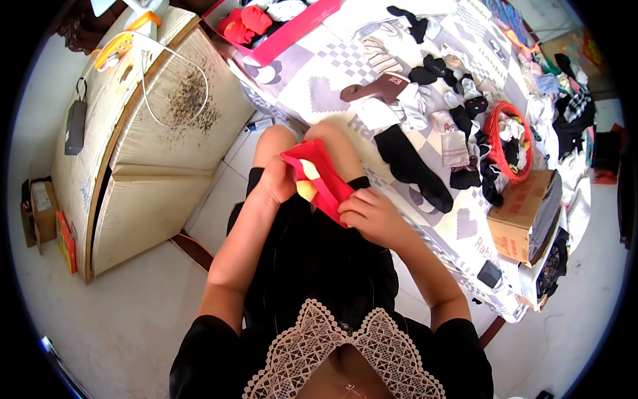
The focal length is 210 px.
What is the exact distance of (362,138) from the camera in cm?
49.2

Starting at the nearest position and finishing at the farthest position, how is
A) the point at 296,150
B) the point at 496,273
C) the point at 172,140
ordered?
the point at 296,150
the point at 172,140
the point at 496,273

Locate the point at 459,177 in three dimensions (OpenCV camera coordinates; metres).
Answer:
(0.405, -0.058, 0.496)

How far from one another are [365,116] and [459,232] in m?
0.454

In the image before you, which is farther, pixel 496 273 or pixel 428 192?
pixel 496 273

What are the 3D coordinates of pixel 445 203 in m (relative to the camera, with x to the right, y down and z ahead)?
(0.351, 0.017, 0.500)

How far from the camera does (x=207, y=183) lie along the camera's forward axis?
835mm

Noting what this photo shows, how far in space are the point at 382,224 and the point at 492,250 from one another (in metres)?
0.611

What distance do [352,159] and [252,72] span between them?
356mm

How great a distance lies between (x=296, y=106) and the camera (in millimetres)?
482

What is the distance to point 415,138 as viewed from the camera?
489mm

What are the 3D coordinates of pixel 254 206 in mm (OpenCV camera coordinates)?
(-114, 17, 343)

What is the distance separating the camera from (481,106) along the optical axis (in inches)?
18.44

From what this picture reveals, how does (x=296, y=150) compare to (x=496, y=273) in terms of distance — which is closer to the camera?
(x=296, y=150)

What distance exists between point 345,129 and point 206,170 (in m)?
0.596

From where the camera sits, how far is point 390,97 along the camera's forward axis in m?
0.447

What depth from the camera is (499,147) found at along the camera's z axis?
433 mm

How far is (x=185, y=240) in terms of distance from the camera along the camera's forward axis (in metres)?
0.870

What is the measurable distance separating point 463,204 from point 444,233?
110 millimetres

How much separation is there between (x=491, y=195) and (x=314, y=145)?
0.613 metres

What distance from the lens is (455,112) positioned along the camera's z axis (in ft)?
1.490

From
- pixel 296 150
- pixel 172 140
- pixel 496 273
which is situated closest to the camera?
pixel 296 150
